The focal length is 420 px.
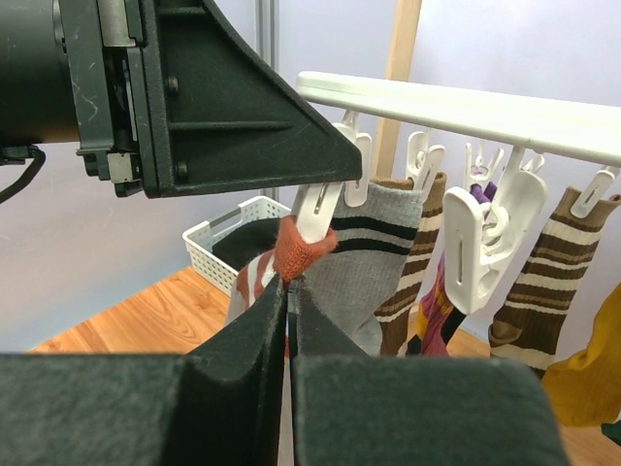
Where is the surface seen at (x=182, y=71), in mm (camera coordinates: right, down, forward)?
(-44, -56, 142)

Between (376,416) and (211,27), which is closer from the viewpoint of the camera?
(376,416)

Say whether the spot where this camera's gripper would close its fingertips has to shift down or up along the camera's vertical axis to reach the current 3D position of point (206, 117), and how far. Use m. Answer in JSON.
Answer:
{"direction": "up", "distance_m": 0.059}

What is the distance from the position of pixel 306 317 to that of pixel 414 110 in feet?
0.278

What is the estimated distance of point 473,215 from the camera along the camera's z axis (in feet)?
0.477

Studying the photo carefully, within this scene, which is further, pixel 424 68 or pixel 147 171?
pixel 424 68

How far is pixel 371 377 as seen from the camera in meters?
0.033

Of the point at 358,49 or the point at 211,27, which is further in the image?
the point at 358,49

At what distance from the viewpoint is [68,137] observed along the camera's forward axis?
0.499 ft

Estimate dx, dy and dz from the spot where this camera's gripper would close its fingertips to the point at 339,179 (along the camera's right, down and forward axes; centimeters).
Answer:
(1.8, -4.0, 1.6)

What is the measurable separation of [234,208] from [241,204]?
1.7cm

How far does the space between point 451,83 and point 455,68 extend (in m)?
0.020

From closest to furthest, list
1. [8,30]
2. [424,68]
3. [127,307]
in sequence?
[8,30] → [424,68] → [127,307]

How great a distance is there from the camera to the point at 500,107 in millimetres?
123

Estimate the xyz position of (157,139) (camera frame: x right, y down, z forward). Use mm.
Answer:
(-49, -30, 134)

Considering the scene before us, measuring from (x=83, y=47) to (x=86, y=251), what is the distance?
65.7 cm

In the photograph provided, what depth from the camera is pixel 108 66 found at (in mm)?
128

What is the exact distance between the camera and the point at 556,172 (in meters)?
0.522

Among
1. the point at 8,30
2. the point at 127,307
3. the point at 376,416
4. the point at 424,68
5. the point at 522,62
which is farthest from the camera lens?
the point at 127,307

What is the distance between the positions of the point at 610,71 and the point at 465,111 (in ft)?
1.510

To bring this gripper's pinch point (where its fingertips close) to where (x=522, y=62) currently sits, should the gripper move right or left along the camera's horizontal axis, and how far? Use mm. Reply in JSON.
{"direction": "right", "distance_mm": 273}

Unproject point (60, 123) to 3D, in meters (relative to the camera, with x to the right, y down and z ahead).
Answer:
(-0.087, -0.038, 0.144)

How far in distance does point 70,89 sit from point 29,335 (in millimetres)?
697

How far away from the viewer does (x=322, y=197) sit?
167 mm

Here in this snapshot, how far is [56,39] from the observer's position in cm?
12.7

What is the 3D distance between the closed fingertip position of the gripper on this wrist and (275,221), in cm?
66.8

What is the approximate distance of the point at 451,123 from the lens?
134mm
